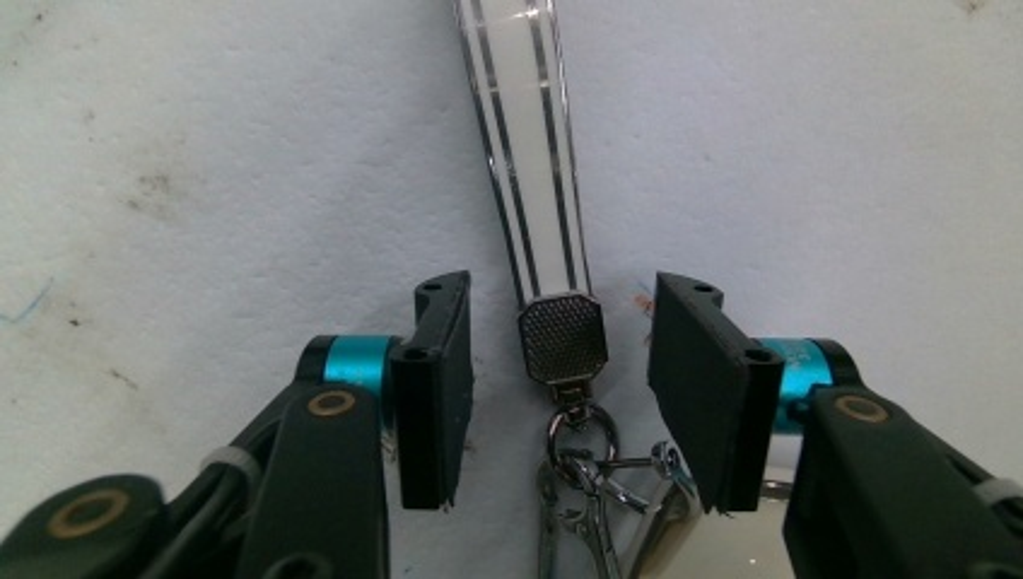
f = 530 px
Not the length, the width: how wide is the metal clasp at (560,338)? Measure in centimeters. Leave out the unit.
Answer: 1.6
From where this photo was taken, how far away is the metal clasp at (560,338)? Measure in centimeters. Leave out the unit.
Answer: 10.3
